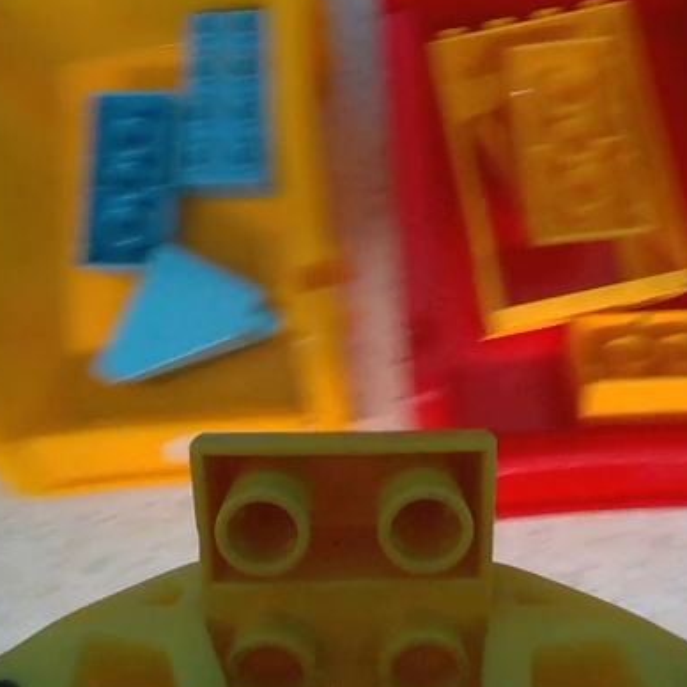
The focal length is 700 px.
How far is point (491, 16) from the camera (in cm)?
22.7
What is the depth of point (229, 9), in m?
0.247
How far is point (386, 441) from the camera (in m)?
0.069
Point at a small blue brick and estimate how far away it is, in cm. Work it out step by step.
Pixel: (133, 202)
Opposite edges: (129, 267), (143, 92)
Apparent size = √((143 − 129)² + (267 − 92)²) = 176 px
Actual size ≈ 6.2 cm
Depth = focal length × actual size ÷ apparent size = 700 × 6.2 ÷ 176 = 24.7 cm
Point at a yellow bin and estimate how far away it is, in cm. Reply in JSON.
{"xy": [30, 13], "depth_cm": 23.5}
